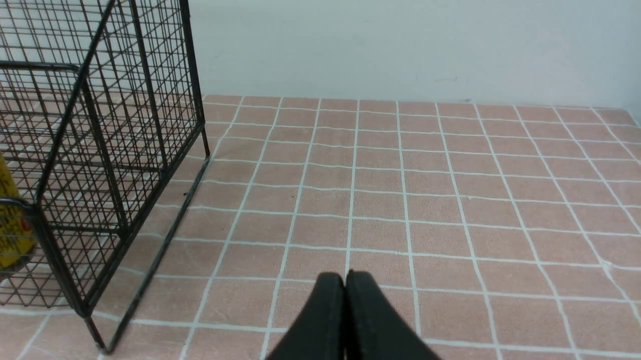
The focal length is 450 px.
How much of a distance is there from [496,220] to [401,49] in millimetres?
262

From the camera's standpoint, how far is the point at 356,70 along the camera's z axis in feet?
1.919

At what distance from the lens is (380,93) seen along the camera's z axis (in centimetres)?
60.2

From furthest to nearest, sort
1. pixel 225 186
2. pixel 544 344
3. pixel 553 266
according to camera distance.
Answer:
pixel 225 186 → pixel 553 266 → pixel 544 344

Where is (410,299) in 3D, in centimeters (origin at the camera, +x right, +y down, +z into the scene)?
(6.5, 8.3, 32.8)

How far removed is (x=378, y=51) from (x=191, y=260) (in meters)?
0.356

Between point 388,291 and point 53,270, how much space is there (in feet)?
0.703

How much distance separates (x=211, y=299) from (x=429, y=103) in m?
0.402

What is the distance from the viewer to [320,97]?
610 mm

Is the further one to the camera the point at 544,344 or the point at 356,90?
the point at 356,90

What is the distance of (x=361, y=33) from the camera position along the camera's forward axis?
1.824 ft

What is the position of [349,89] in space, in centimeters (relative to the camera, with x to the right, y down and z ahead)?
(3.8, -12.6, 60.1)

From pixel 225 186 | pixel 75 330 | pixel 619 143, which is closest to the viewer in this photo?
pixel 75 330

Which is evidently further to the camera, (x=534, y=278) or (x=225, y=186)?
(x=225, y=186)

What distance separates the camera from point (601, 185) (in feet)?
1.493

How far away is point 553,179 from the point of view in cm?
46.1

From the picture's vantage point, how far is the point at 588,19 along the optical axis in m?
0.530

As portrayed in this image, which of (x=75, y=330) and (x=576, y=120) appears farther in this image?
(x=576, y=120)

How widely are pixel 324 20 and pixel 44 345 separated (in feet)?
1.431

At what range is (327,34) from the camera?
55.9 centimetres

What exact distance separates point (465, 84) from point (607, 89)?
0.179m

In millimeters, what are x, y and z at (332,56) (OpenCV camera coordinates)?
(15, -162, 576)

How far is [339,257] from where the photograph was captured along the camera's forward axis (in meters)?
0.362
